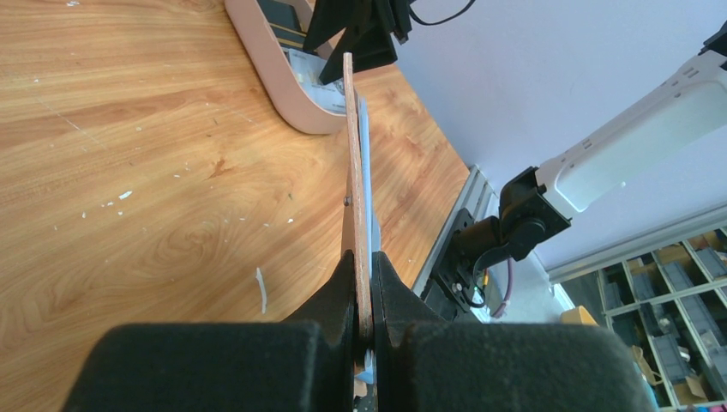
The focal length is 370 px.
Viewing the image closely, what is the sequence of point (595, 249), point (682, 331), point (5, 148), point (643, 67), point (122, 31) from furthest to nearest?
point (682, 331)
point (595, 249)
point (643, 67)
point (122, 31)
point (5, 148)

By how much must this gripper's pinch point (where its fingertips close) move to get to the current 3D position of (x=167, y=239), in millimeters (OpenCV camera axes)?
(-128, 1, 84)

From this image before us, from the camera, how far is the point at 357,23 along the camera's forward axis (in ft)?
1.06

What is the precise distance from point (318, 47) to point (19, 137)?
29.0cm

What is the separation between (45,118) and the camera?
213mm

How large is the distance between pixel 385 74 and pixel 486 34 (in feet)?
0.69

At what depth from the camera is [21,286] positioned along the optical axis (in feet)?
0.57

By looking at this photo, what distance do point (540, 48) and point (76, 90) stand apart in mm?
683

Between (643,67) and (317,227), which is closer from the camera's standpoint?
(317,227)

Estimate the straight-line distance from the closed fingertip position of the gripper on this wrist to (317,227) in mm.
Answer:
197

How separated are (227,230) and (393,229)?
0.693 ft

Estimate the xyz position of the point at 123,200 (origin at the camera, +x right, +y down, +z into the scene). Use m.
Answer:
(-0.151, -0.006, 0.224)

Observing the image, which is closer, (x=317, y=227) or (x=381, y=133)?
(x=317, y=227)

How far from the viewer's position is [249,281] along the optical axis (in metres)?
0.26

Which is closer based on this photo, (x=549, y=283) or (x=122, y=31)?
(x=122, y=31)

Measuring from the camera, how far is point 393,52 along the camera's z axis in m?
0.36

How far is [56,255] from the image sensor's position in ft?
0.61

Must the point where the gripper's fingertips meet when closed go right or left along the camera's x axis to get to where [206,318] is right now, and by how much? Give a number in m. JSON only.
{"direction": "left", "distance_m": 0.101}

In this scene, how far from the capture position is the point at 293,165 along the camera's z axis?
35.5cm

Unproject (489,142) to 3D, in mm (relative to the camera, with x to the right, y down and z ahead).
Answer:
(249, -138, 767)

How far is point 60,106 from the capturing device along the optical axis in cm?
22.1

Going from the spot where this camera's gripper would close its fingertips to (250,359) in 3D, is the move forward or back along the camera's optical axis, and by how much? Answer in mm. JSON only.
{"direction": "back", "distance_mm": 117}

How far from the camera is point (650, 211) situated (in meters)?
0.69

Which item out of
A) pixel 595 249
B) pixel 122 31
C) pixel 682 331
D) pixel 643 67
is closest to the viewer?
pixel 122 31

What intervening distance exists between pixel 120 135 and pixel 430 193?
1.334 feet

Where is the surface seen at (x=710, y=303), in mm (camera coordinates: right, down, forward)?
(3534, 972, 3800)

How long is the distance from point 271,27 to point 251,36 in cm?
3.6
